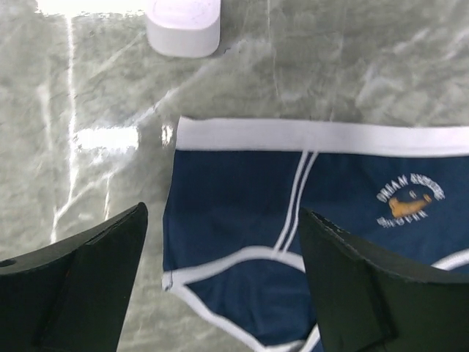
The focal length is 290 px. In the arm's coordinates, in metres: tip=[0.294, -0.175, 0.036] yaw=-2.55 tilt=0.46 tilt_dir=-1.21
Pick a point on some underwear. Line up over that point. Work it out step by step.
Underwear: pixel (391, 185)
Going straight down, the gripper lands at: (219, 193)
Error right in the picture ~ 0.103 m
Error up in the picture ~ 0.004 m
Picture right, in the arm's axes = (cos(yaw), sin(yaw)) = (cos(-2.55), sin(-2.55)) = (-0.830, -0.558)
Picture up, in the arm's axes = (-sin(yaw), cos(yaw)) = (0.558, -0.830)
Move = error right * picture right + error up * picture up = 0.103 * (-0.830, -0.558) + 0.004 * (0.558, -0.830) = (-0.083, -0.061) m
Goal = tip + move = (0.294, -0.175) + (-0.083, -0.061) = (0.211, -0.236) m
Distance to move = sqrt((-0.083)**2 + (-0.061)**2) = 0.103 m
Lined up to begin with (within 0.02 m)? 0.103 >= 0.02, so no
